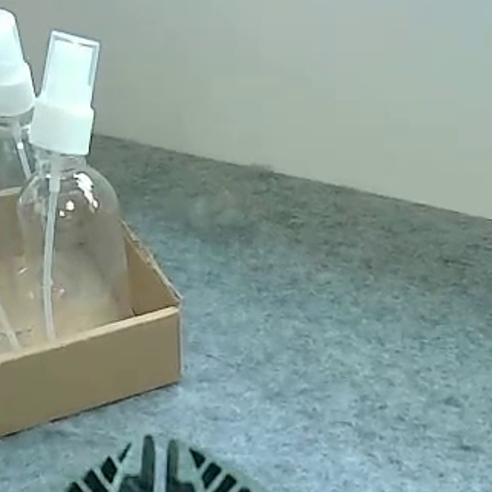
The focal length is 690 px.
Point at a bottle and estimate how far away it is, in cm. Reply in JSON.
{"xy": [6, 163], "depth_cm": 32.6}
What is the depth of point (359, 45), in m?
0.42
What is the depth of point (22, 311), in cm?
35.6
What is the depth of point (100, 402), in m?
0.30
